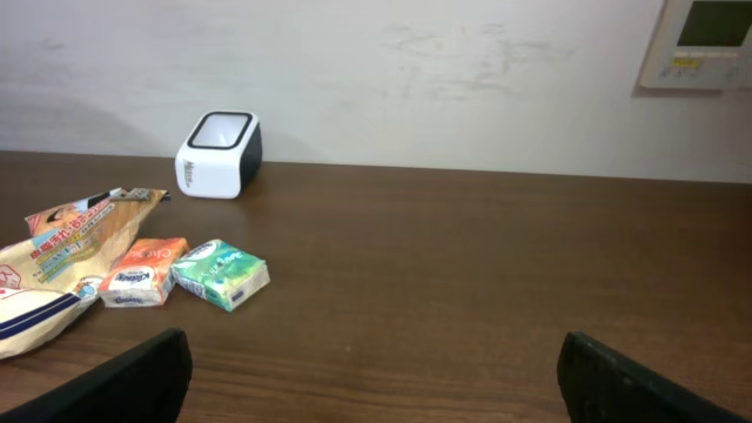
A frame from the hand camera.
If the orange snack packet @ (136,286) had to be moved to sit on the centre marker, should it go right or left?

right

I want to add a text label beside the orange snack packet @ (136,286) on its side facing the gripper. Should it go to the left or right of the orange snack packet @ (136,286)?

right

